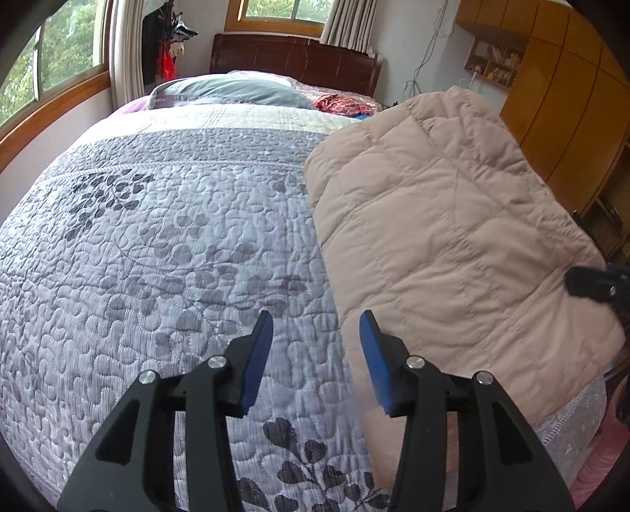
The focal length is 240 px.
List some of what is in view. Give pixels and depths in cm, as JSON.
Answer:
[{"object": "dark headboard", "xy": [295, 59], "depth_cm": 181.3}, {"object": "beige quilted padded jacket", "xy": [445, 221], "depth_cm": 13.7}]

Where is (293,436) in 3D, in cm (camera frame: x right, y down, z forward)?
(-1.8, 13.1, 14.4)

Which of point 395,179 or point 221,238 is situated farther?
point 221,238

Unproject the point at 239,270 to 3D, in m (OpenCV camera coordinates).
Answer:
(-0.075, 0.011, 0.227)

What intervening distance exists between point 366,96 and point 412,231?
260.3cm

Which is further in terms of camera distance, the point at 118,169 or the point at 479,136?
the point at 118,169

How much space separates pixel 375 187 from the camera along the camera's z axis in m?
0.166

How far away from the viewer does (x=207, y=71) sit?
1726 mm

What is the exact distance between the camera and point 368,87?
2.086 metres

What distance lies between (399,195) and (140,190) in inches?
12.91

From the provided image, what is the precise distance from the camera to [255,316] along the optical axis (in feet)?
0.660

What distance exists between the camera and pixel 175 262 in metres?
0.212

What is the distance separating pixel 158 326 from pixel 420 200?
0.228 m

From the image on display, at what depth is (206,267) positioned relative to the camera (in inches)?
8.63

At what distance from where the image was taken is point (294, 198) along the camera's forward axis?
1.028 ft

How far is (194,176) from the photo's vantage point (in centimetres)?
30.0

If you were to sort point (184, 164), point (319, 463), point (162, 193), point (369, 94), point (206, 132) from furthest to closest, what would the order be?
point (369, 94)
point (206, 132)
point (184, 164)
point (162, 193)
point (319, 463)
